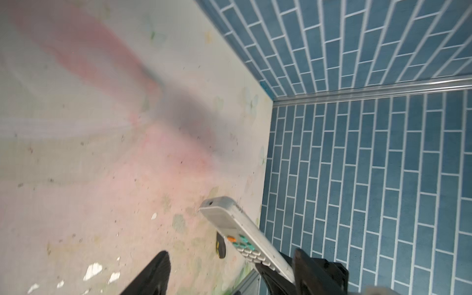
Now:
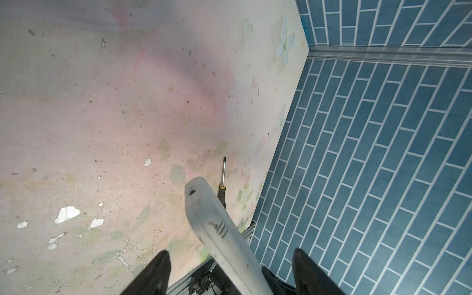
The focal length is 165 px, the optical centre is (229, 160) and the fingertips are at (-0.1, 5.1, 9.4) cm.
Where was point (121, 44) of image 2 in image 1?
[133, 135]
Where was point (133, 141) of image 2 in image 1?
[143, 200]
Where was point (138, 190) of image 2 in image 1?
[147, 242]
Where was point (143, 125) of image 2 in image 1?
[149, 186]
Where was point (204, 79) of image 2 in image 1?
[191, 143]
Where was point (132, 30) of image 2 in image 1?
[140, 126]
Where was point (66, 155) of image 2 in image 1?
[95, 220]
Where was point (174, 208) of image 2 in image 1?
[179, 255]
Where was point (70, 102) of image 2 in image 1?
[101, 181]
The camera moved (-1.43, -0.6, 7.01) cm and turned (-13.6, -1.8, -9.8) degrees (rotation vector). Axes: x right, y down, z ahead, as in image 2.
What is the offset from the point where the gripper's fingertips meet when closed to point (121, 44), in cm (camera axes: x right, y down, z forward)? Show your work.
Match in image 1: (133, 135)
Lens distortion: small, but non-square pixels can throw off triangulation
Estimated depth: about 17.5 cm
Right of the camera: about -11.4 cm
Down from the camera: about -11.6 cm
Offset = (right, down, depth) - fingertips = (-11.4, -11.6, 17.5) - (-0.1, 5.1, 9.4) = (-11.3, -16.7, 8.1) cm
Between the fingers? no
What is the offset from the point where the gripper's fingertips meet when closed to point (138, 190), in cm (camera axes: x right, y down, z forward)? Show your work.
Match in image 1: (147, 242)
Lens distortion: small
Without the rotation = (147, 242) rotated by (13.6, 1.8, 9.8) degrees = (151, 184)
Disparity in x = 151 - 138 = 13 px
Pixels from centre = 151 - 229 = -78 px
Depth = (focal length * move right - pixels from centre * move ahead) / disparity = (165 * (-1.43) - (-78) * 7.01) / 13 = (-235.95 - (-546.78)) / 13 = 310.83 / 13 = 23.9 cm
Right of the camera: about -13.2 cm
Down from the camera: about 4.0 cm
Offset = (right, down, depth) - fingertips = (-13.2, 4.0, 23.9) - (-0.1, 5.1, 9.4) = (-13.1, -1.1, 14.5) cm
Between the fingers? no
